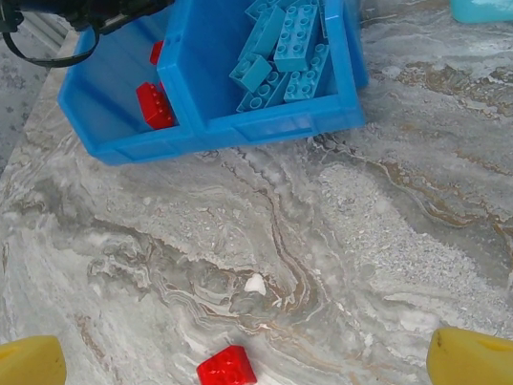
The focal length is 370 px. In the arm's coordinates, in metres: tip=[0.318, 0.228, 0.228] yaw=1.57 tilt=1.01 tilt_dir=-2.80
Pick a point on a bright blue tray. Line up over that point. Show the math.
Bright blue tray: at (250, 127)
Spot straight below the gripper: (390, 380)
Error right in the picture ≈ -0.072 m
Error up in the picture ≈ 0.210 m
Picture right, in the arm's axes = (cos(yaw), sin(yaw)) = (cos(1.57), sin(1.57)) = (0.001, 1.000)
Picture up, in the arm's axes = (-sin(yaw), cos(yaw)) = (-1.000, 0.001)
Move = error right · picture right + error up · picture up = -0.072 · (0.001, 1.000) + 0.210 · (-1.000, 0.001) = (-0.210, -0.072) m
Target = tip + move = (0.318, 0.228) + (-0.210, -0.072) = (0.108, 0.156) m
Length of the move = √((-0.210)² + (-0.072)²) = 0.222 m
Already lined up (within 0.02 m)? 0.222 ≥ 0.02, so no
